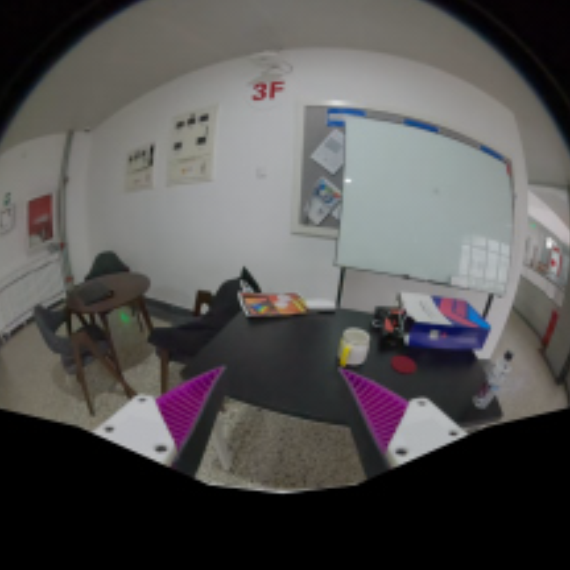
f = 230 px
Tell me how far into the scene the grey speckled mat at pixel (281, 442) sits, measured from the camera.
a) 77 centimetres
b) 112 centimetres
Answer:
b
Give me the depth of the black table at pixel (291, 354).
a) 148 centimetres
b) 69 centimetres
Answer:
b
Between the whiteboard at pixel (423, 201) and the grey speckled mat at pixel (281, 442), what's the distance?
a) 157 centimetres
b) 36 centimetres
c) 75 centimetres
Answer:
a
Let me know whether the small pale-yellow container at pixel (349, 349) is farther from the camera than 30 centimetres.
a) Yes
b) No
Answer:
a
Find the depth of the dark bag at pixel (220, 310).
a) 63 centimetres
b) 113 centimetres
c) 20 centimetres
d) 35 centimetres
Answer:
b
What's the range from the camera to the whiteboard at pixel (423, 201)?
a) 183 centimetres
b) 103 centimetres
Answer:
b
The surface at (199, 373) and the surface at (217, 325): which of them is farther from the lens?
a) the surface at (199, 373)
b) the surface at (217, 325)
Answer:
b
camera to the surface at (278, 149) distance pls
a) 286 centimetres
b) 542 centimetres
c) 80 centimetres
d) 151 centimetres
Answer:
d
